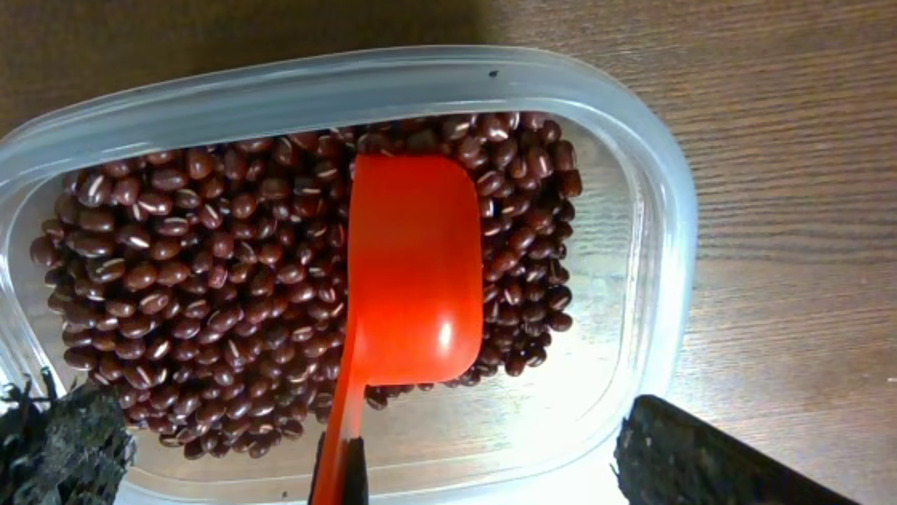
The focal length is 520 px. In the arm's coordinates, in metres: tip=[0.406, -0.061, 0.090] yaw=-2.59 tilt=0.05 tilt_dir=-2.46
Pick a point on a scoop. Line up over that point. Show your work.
Scoop: pixel (414, 266)
Going straight down, the gripper lands at: (375, 358)
Error right in the image ≈ 0.009 m
Error up in the image ≈ 0.018 m
Image right, in the arm's axes = (cos(yaw), sin(yaw)) = (cos(-2.59), sin(-2.59)) = (-0.852, -0.524)
Image up, in the arm's axes = (-sin(yaw), cos(yaw)) = (0.524, -0.852)
Move = error right × image right + error up × image up = 0.009 × (-0.852, -0.524) + 0.018 × (0.524, -0.852) = (0.002, -0.020) m
Target = tip + move = (0.406, -0.061) + (0.002, -0.020) = (0.408, -0.081) m
Distance to move = √(0.002² + (-0.020)²) = 0.02010 m
Lined up before the move (within 0.02 m)? 0.02010 ≥ 0.02, so no
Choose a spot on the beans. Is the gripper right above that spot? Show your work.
Beans: pixel (193, 292)
Going straight down, the gripper lands at: (375, 358)
Error right in the image ≈ -0.044 m
Error up in the image ≈ 0.003 m
Image right, in the arm's axes = (cos(yaw), sin(yaw)) = (cos(-2.59), sin(-2.59)) = (-0.852, -0.524)
Image up, in the arm's axes = (-sin(yaw), cos(yaw)) = (0.524, -0.852)
Move = error right × image right + error up × image up = -0.044 × (-0.852, -0.524) + 0.003 × (0.524, -0.852) = (0.039, 0.021) m
Target = tip + move = (0.406, -0.061) + (0.039, 0.021) = (0.445, -0.040) m
Distance to move = √(0.039² + 0.021²) = 0.044 m
Lined up (within 0.02 m)? 0.044 ≥ 0.02, so no
